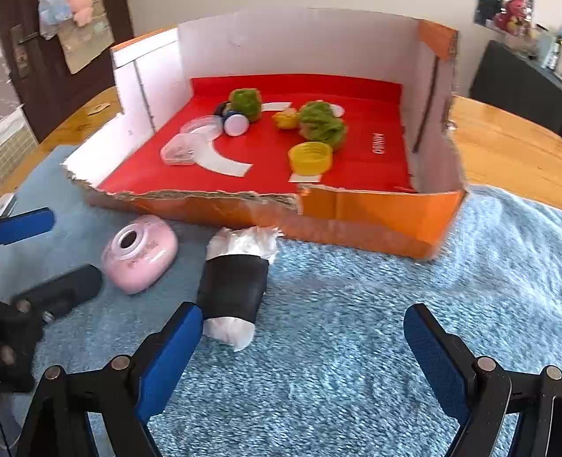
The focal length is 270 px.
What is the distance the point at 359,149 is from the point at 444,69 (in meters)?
0.096

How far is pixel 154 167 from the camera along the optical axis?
21.7 centimetres

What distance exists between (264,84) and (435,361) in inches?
12.04

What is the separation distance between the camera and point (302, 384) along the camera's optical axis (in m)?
0.107

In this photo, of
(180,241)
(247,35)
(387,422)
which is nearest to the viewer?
(387,422)

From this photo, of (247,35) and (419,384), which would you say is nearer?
(419,384)

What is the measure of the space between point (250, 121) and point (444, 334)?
23.9 centimetres

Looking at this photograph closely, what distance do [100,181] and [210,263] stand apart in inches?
6.56

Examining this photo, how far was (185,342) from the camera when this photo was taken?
93 mm

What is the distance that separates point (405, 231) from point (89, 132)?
1.476ft

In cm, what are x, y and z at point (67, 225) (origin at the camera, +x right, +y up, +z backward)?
(-19.6, 0.3, -19.3)

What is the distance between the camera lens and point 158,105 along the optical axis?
26.2 centimetres

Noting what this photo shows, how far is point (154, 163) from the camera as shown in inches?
8.73

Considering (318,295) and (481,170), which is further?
(481,170)

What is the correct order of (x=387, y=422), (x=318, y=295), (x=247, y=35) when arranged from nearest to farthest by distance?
(x=387, y=422)
(x=318, y=295)
(x=247, y=35)

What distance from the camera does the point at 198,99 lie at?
1.015 feet

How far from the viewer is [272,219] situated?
0.134m

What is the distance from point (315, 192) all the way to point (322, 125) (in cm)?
10.7

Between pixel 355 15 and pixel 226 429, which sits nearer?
pixel 226 429

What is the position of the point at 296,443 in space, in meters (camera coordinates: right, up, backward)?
(0.005, -0.092, -0.090)

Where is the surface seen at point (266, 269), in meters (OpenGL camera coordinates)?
(-0.007, -0.020, -0.135)

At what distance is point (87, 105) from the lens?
452mm

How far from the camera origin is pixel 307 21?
0.220m
